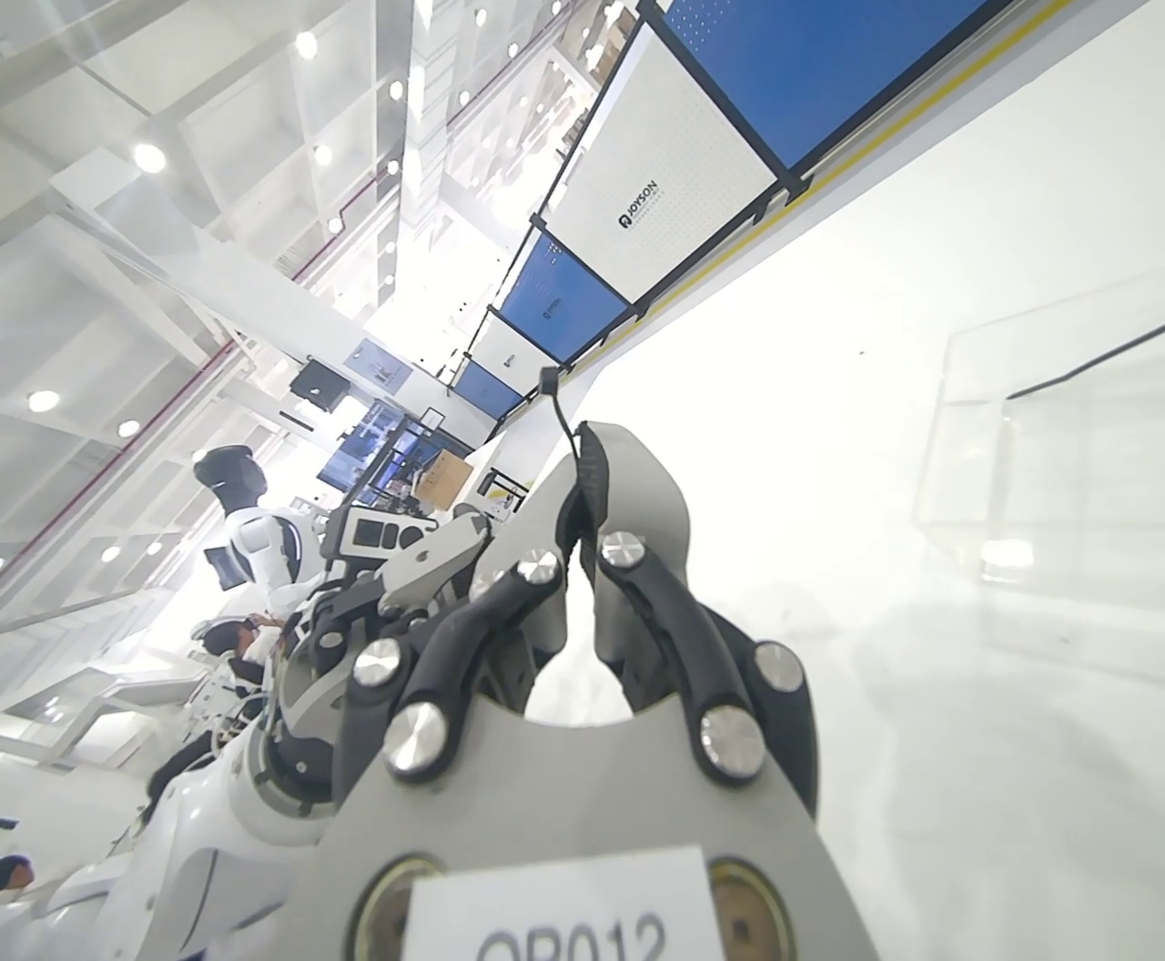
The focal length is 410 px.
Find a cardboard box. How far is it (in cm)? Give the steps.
Position in the image: (442, 481)
Edge pixels: (430, 503), (456, 457)
Apparent span = √((456 - 430)² + (503 - 457)²) = 53 px
Real span ≈ 22.0 cm
Depth = focal length · real span / apparent span = 410 · 22.0 / 53 = 170.2 cm
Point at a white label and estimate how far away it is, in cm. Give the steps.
Position in the image: (644, 905)
Edge pixels: (410, 903), (712, 903)
Apparent span = 712 - 410 = 302 px
Real span ≈ 3.3 cm
Depth = focal length · real span / apparent span = 410 · 3.3 / 302 = 4.5 cm
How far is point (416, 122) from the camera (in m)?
4.64
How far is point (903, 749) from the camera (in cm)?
14.1
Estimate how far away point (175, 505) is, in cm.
480.8
